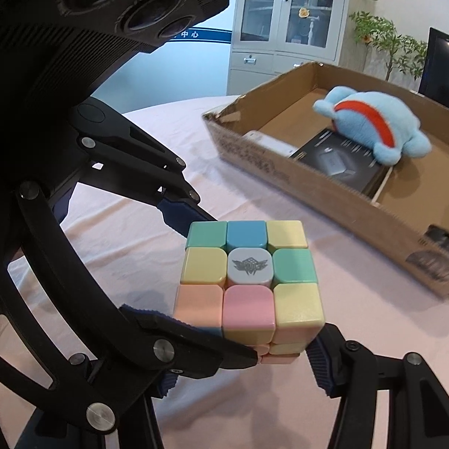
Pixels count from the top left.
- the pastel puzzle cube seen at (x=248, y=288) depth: 8.6 centimetres.
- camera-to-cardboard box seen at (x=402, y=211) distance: 26.3 centimetres.
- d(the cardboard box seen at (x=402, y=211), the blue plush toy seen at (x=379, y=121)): 12.9 centimetres.
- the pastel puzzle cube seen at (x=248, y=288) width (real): 5.5 centimetres.
